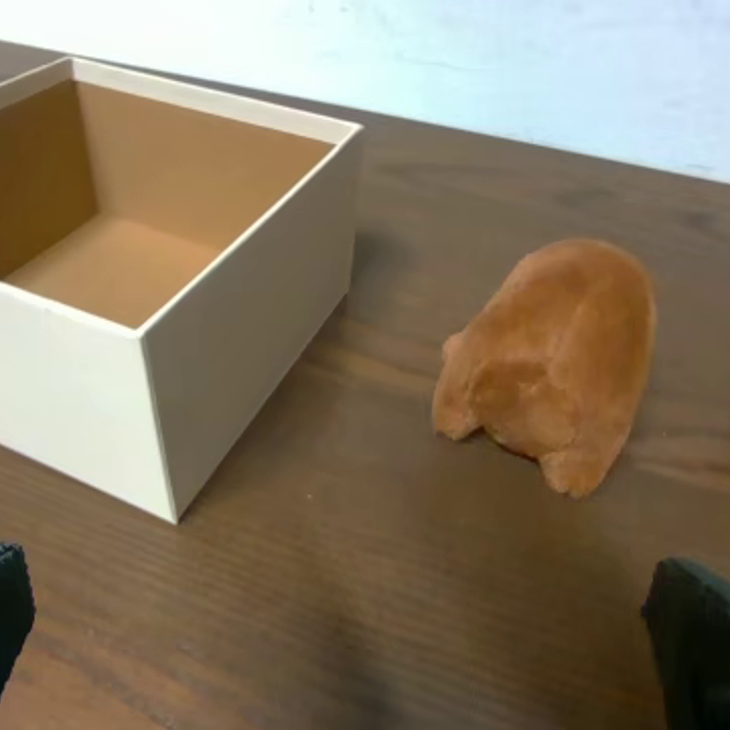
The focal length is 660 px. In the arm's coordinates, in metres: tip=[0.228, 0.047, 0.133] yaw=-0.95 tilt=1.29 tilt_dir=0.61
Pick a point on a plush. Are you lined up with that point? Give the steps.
Plush: at (544, 376)
Spot straight below the gripper: below the image
Offset right in the image: about 0.086 m
Offset up in the image: about 0.149 m
Image right, in the arm's axes = (cos(yaw), sin(yaw)) = (cos(-0.95), sin(-0.95)) = (0.582, -0.813)
Image up, in the arm's axes = (-sin(yaw), cos(yaw)) = (0.813, 0.582)
Move = offset right * image right + offset up * image up = 0.086 * (0.582, -0.813) + 0.149 * (0.813, 0.582) = (0.171, 0.017) m
New position = tip + move = (0.228, 0.047) + (0.171, 0.017) = (0.399, 0.064) m
Distance to move = sqrt(0.171^2 + 0.017^2) = 0.172 m
Lined up (within 0.02 m)? 0.172 >= 0.02, so no
